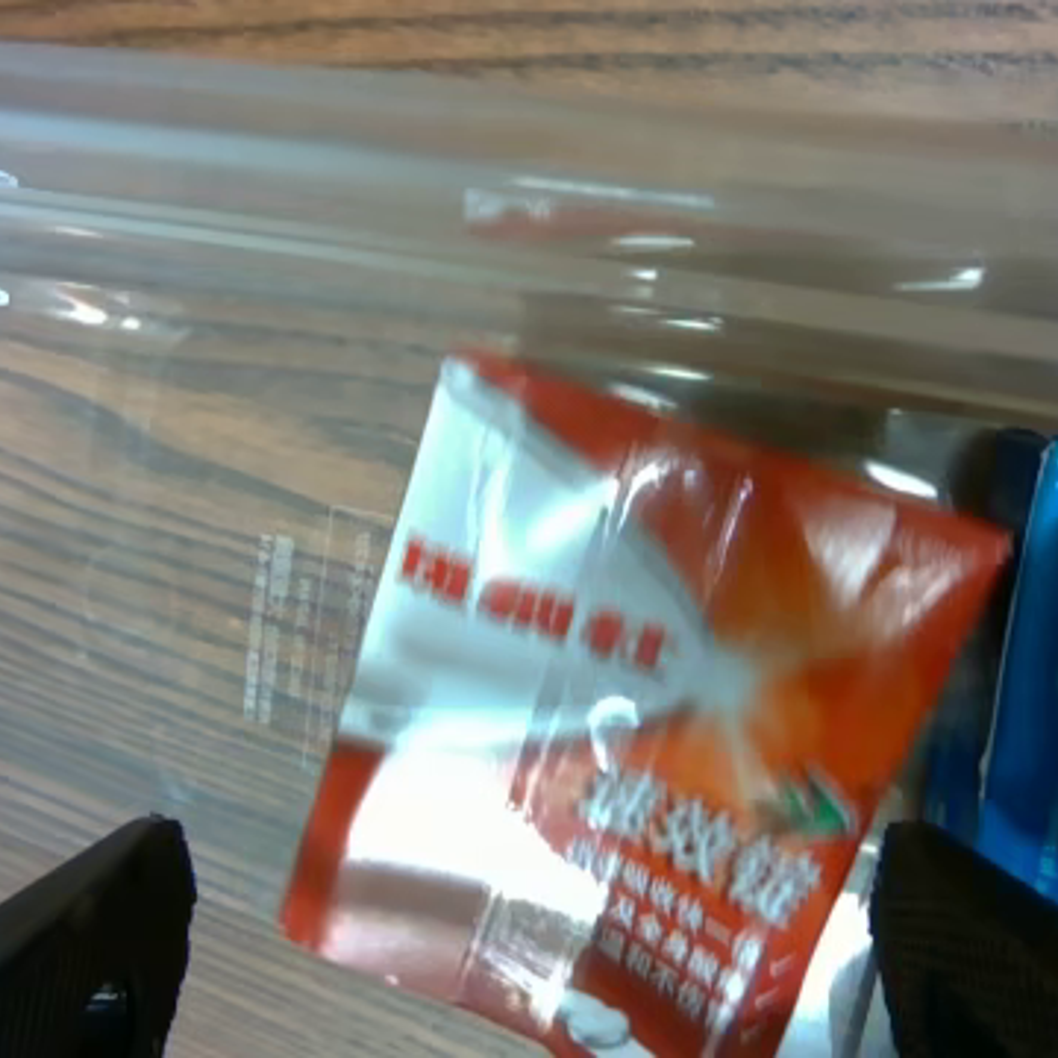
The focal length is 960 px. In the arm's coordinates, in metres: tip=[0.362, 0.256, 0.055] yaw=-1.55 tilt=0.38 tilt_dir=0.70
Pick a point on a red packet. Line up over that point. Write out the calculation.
Red packet: pixel (674, 618)
Going straight down, the gripper lands at: (559, 791)
Error right in the picture ≈ 0.012 m
Error up in the picture ≈ 0.022 m
Picture right, in the arm's axes = (cos(yaw), sin(yaw)) = (cos(-1.55), sin(-1.55)) = (0.021, -1.000)
Picture up, in the arm's axes = (-sin(yaw), cos(yaw)) = (1.000, 0.021)
Move = error right × picture right + error up × picture up = 0.012 × (0.021, -1.000) + 0.022 × (1.000, 0.021) = (0.022, -0.012) m
Goal = tip + move = (0.362, 0.256) + (0.022, -0.012) = (0.384, 0.244) m
Distance to move = √(0.022² + (-0.012)²) = 0.025 m
Lined up already (within 0.02 m)? 0.025 ≥ 0.02, so no
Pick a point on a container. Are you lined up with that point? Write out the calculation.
Container: pixel (33, 298)
Going straight down, the gripper lands at: (559, 791)
Error right in the picture ≈ -0.110 m
Error up in the picture ≈ 0.065 m
Picture right, in the arm's axes = (cos(yaw), sin(yaw)) = (cos(-1.55), sin(-1.55)) = (0.021, -1.000)
Picture up, in the arm's axes = (-sin(yaw), cos(yaw)) = (1.000, 0.021)
Move = error right × picture right + error up × picture up = -0.110 × (0.021, -1.000) + 0.065 × (1.000, 0.021) = (0.063, 0.111) m
Goal = tip + move = (0.362, 0.256) + (0.063, 0.111) = (0.425, 0.367) m
Distance to move = √(0.063² + 0.111²) = 0.128 m
Lined up (within 0.02 m)? 0.128 ≥ 0.02, so no
